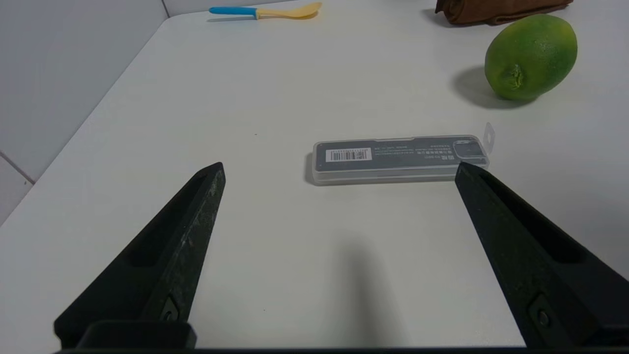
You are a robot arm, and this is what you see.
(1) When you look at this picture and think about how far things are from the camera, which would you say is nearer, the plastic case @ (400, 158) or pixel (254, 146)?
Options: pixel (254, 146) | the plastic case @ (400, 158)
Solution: the plastic case @ (400, 158)
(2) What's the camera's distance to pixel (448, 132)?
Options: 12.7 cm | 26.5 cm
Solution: 26.5 cm
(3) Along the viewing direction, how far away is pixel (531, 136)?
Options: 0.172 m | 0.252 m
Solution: 0.252 m
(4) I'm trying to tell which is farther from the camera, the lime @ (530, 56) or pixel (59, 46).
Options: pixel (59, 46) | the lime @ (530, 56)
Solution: pixel (59, 46)
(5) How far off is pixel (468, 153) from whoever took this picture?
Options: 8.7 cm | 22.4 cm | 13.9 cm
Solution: 22.4 cm
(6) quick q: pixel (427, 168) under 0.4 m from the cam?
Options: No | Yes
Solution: Yes
